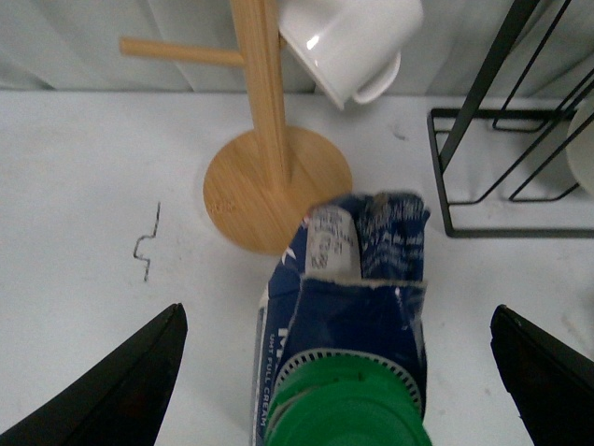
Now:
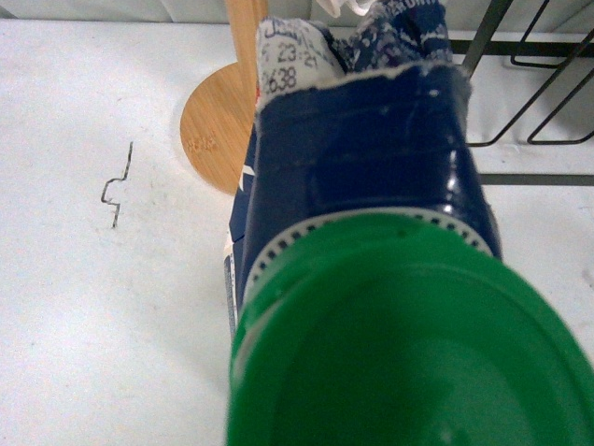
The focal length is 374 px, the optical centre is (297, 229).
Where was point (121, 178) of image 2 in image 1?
[151, 235]
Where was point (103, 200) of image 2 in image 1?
[135, 256]
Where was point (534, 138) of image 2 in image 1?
[516, 197]
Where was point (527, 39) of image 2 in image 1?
[507, 107]
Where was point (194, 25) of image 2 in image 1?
[213, 94]
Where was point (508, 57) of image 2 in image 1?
[492, 121]
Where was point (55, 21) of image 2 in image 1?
[91, 93]
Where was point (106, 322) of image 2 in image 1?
hidden
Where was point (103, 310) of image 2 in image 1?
hidden
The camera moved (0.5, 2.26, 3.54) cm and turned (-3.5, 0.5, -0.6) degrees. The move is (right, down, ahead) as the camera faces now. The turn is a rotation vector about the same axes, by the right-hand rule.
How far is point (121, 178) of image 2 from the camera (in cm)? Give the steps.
In image 1: (151, 235)
Lens distortion: small
Without the rotation = (151, 235) rotated by (3.5, -0.5, 0.6) degrees = (147, 211)
Parallax in y = 211 - 178 = 33 px
Pixels from centre = 211 - 229 = -18 px
Depth = (focal length * move down - pixels from centre * move ahead) / parallax = (374 * 2.26 - (-18) * 3.54) / 33 = (845.24 - (-63.72)) / 33 = 908.96 / 33 = 27.5 cm
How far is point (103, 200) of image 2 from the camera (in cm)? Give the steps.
In image 1: (135, 256)
Lens distortion: small
Without the rotation = (135, 256) rotated by (3.5, -0.5, 0.6) degrees = (131, 231)
Parallax in y = 231 - 200 = 31 px
Pixels from centre = 231 - 229 = 2 px
Depth = (focal length * move down - pixels from centre * move ahead) / parallax = (374 * 2.26 - 2 * 3.54) / 31 = (845.24 - 7.08) / 31 = 838.16 / 31 = 27.0 cm
